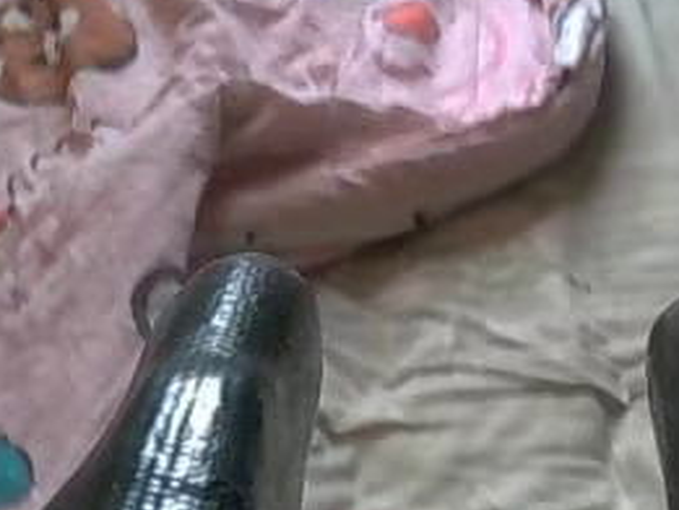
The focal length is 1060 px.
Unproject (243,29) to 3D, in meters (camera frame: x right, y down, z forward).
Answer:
(-0.085, -0.198, 0.935)

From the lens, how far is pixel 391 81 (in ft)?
2.74

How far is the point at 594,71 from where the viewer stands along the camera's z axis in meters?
0.79

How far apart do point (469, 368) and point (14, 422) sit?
10.13 inches

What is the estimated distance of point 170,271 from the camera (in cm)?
60.3

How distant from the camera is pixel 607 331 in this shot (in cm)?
63.9

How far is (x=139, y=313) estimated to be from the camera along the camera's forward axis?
1.905 ft

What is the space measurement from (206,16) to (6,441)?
49.7 centimetres

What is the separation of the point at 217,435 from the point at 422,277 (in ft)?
2.07

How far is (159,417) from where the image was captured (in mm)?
71

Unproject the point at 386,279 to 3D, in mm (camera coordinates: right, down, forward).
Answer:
(31, 17, 698)

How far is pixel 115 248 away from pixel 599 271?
308mm

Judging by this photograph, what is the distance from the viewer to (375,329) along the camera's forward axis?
66.1 centimetres

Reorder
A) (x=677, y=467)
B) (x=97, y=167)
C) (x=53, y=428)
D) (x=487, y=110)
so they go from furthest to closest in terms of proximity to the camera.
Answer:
(x=487, y=110) → (x=97, y=167) → (x=53, y=428) → (x=677, y=467)

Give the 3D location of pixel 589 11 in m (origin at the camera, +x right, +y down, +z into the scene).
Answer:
(0.200, -0.195, 0.835)

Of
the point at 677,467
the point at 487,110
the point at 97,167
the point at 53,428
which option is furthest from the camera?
the point at 487,110

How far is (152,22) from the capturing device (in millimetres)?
978

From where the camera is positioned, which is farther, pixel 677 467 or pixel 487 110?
pixel 487 110

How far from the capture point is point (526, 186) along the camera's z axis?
759 millimetres

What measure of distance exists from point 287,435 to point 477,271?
0.62m

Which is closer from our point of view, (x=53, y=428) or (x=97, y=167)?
(x=53, y=428)

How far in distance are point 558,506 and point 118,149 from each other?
1.125 ft
